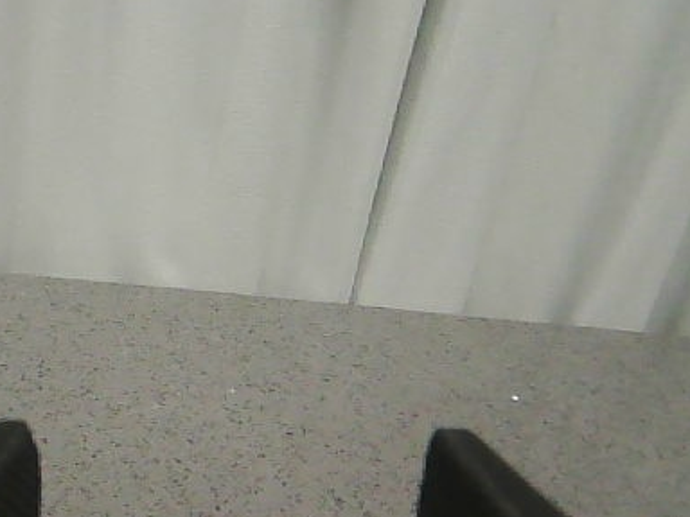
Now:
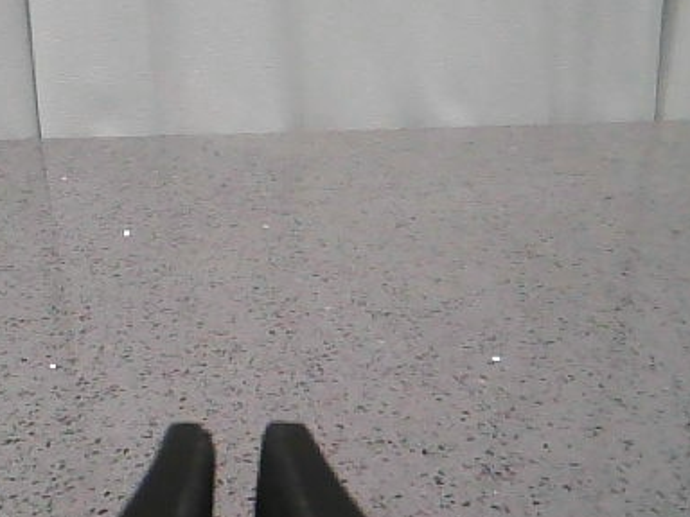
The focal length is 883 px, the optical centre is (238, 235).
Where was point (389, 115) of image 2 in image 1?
[101, 261]
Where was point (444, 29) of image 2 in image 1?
[169, 190]
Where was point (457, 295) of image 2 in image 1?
out of view
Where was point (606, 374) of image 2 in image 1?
out of view
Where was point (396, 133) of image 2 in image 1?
[104, 289]
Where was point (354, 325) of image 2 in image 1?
out of view
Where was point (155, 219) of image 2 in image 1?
out of view
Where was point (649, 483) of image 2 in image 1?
out of view
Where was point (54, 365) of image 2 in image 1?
out of view
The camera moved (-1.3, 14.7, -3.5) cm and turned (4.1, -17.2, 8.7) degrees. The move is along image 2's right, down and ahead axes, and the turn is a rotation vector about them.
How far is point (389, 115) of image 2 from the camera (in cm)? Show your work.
Match in image 1: (101, 261)
Lens distortion: small
Without the rotation = (101, 261) rotated by (-4.1, 17.2, -8.7) degrees = (378, 325)
Disparity in y = 325 − 115 = 210 px
Pixels from centre = 325 − 235 = 90 px
Depth = (focal length × move down − pixels from centre × move ahead) ÷ disparity = (883 × 14.7 − 90 × (-3.5)) ÷ 210 = (12980.1 − (-315)) ÷ 210 = 13295.1 ÷ 210 = 63.3 cm
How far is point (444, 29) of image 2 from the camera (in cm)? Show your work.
Match in image 1: (169, 190)
Lens distortion: small
Without the rotation = (169, 190) rotated by (-4.1, 17.2, -8.7) degrees = (435, 244)
Disparity in y = 244 − 29 = 215 px
Pixels from centre = 244 − 235 = 9 px
Depth = (focal length × move down − pixels from centre × move ahead) ÷ disparity = (883 × 14.7 − 9 × (-3.5)) ÷ 215 = (12980.1 − (-31.5)) ÷ 215 = 13011.6 ÷ 215 = 60.5 cm
